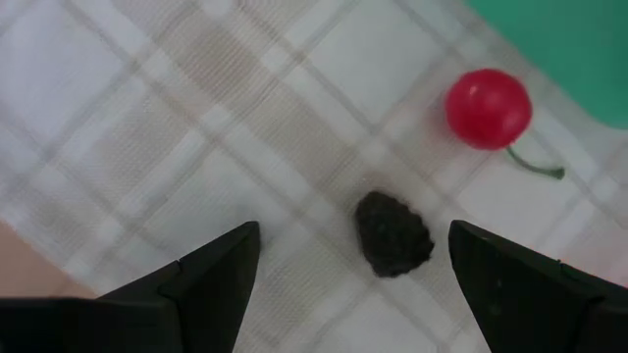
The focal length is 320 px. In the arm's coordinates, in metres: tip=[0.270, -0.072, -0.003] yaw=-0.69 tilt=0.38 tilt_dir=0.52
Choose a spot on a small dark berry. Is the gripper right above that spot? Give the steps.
Small dark berry: at (393, 233)
Spot straight below the gripper: (346, 235)
Error right in the picture ≈ 0.011 m
Error up in the picture ≈ 0.003 m
Picture right, in the arm's axes = (cos(yaw), sin(yaw)) = (cos(-0.69), sin(-0.69)) = (0.771, -0.637)
Picture up, in the arm's axes = (-sin(yaw), cos(yaw)) = (0.637, 0.771)
Move = error right × picture right + error up × picture up = 0.011 × (0.771, -0.637) + 0.003 × (0.637, 0.771) = (0.010, -0.005) m
Target = tip + move = (0.270, -0.072) + (0.010, -0.005) = (0.280, -0.077) m
Length of the move = √(0.010² + (-0.005)²) = 0.011 m
Lined up (within 0.02 m)? 0.011 < 0.02, so yes
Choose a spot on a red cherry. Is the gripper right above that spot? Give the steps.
Red cherry: at (490, 108)
Spot straight below the gripper: (346, 235)
Error right in the picture ≈ 0.039 m
Error up in the picture ≈ 0.040 m
Picture right, in the arm's axes = (cos(yaw), sin(yaw)) = (cos(-0.69), sin(-0.69)) = (0.771, -0.637)
Picture up, in the arm's axes = (-sin(yaw), cos(yaw)) = (0.637, 0.771)
Move = error right × picture right + error up × picture up = 0.039 × (0.771, -0.637) + 0.040 × (0.637, 0.771) = (0.056, 0.006) m
Target = tip + move = (0.270, -0.072) + (0.056, 0.006) = (0.326, -0.066) m
Length of the move = √(0.056² + 0.006²) = 0.056 m
Lined up (within 0.02 m)? 0.056 ≥ 0.02, so no
